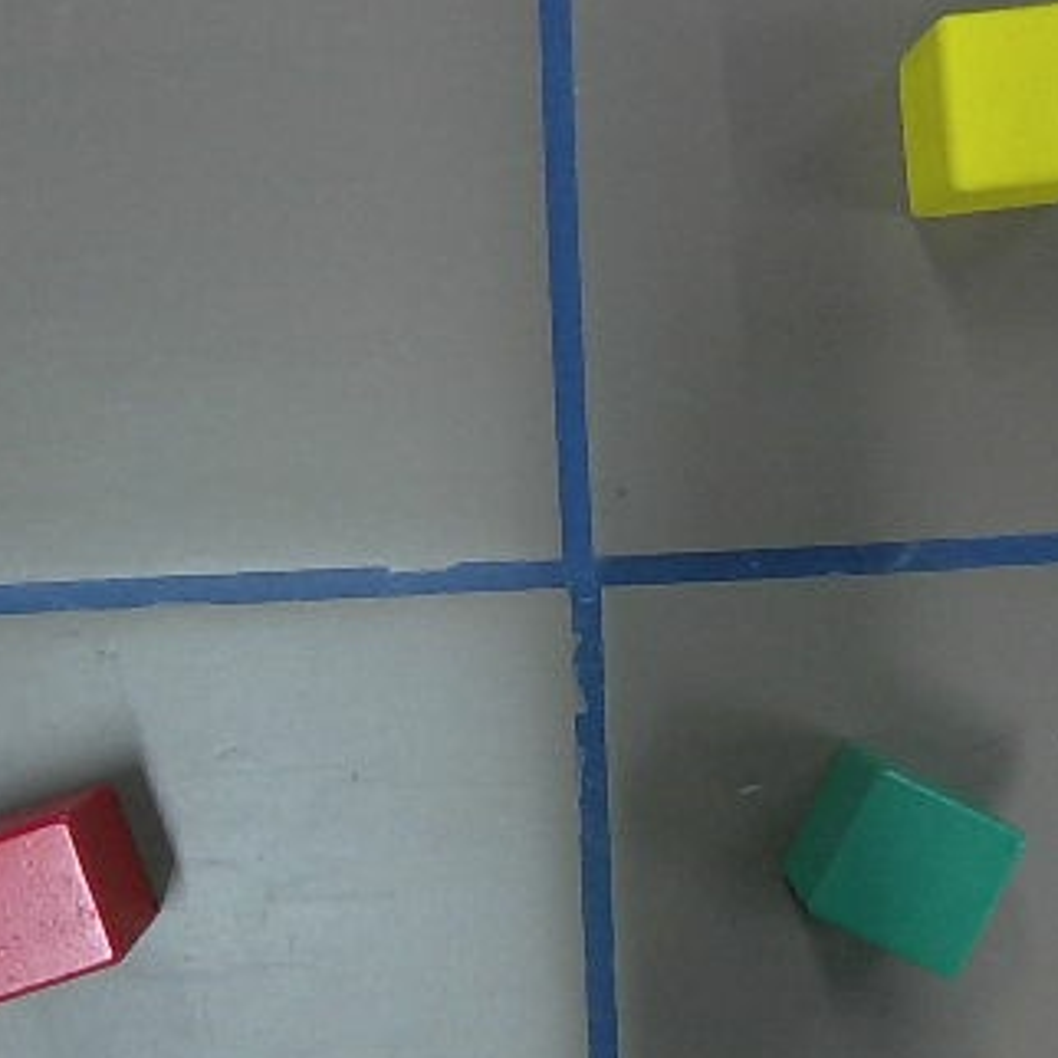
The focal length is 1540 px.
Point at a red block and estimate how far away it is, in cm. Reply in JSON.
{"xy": [41, 895], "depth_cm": 44.9}
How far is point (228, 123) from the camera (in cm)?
46.8
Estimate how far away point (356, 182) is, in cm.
47.0
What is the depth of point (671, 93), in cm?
46.3
